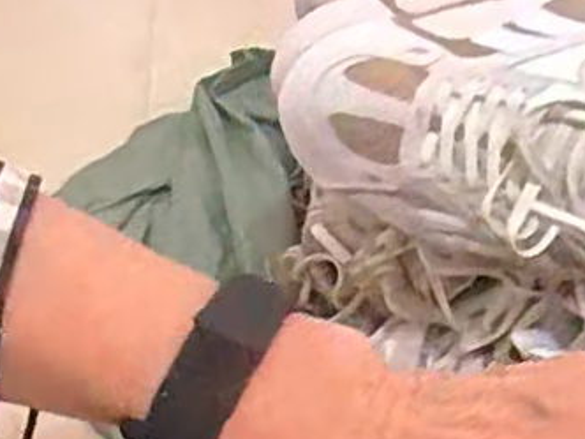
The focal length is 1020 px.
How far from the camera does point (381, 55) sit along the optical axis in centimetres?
64.0

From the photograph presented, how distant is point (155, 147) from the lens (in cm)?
113.3

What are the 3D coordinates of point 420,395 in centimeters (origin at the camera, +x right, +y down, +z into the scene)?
(3.5, 4.9, 28.3)

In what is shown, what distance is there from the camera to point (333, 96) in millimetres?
628

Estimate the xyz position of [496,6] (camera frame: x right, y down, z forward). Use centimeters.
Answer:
(12.3, -13.0, 62.7)

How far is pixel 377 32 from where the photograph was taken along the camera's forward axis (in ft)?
2.108

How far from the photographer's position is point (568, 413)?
0.863 feet

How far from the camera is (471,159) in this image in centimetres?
60.1

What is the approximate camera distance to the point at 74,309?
288 mm

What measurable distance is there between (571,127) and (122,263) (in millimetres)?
347

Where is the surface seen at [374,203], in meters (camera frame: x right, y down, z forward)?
(0.052, -0.010, 0.658)

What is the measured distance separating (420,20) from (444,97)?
0.067 m

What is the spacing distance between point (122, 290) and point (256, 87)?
898 mm

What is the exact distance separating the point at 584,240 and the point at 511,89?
9.5cm

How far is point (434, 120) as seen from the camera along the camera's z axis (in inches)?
24.09

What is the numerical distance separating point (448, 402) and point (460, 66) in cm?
36.9

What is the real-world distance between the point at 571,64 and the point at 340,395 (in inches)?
14.08

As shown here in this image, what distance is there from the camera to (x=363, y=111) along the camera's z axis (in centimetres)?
62.7
